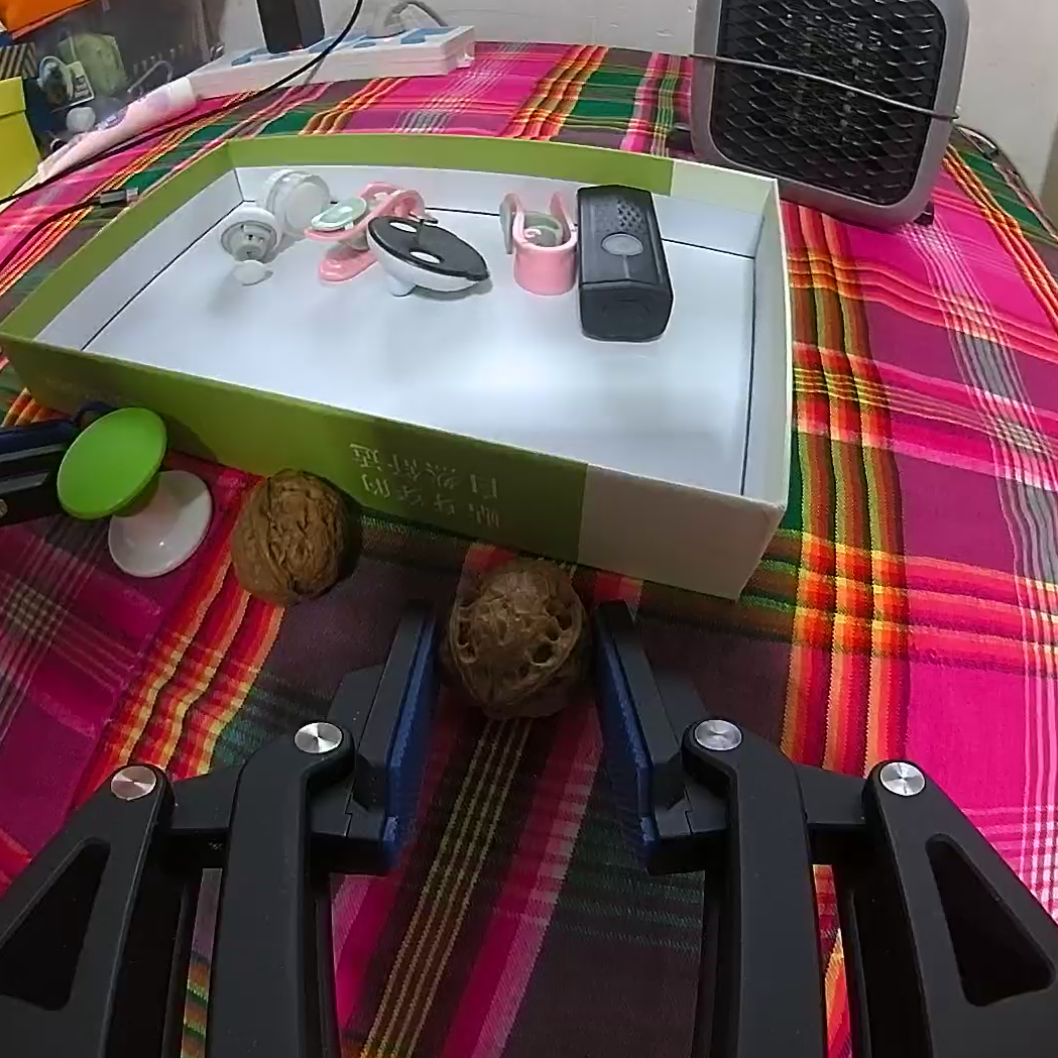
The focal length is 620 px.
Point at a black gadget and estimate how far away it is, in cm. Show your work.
Pixel: (622, 276)
Edge pixels: (577, 263), (666, 263)
Size in pixels = 666 − 577 = 89 px
True size ≈ 2.6 cm
Depth = focal length × true size ÷ size in pixels = 620 × 2.6 ÷ 89 = 18.1 cm
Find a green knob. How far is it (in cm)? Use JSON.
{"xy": [111, 460], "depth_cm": 12.7}
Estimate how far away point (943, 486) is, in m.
0.146
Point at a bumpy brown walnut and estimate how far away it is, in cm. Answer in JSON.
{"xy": [516, 636], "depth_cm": 10.2}
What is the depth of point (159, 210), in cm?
21.7
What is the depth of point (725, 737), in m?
0.075
